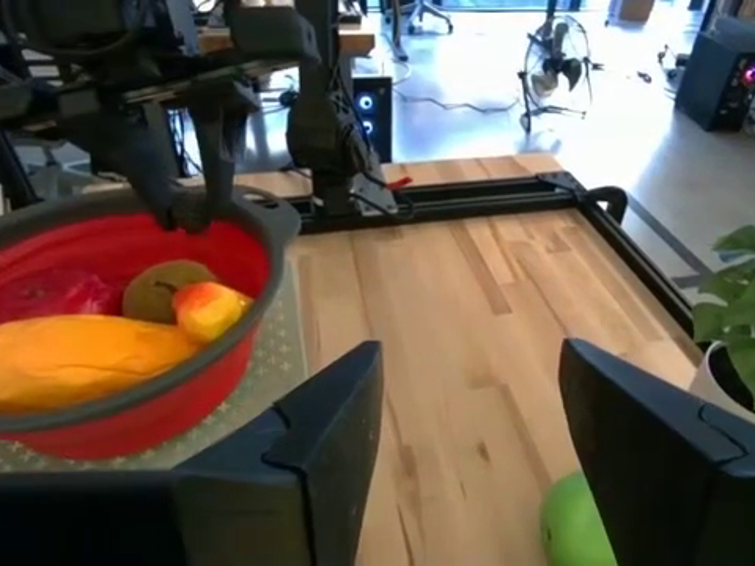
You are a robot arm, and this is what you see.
[request] To bring the brown kiwi near (151, 288) to the middle of the view, should the image content be dragged left or right?
[reply] right
[request] To tow the brown kiwi near (151, 288) further from the centre of the photo, which side of it should the rope be tied to, right or left?
[reply] left
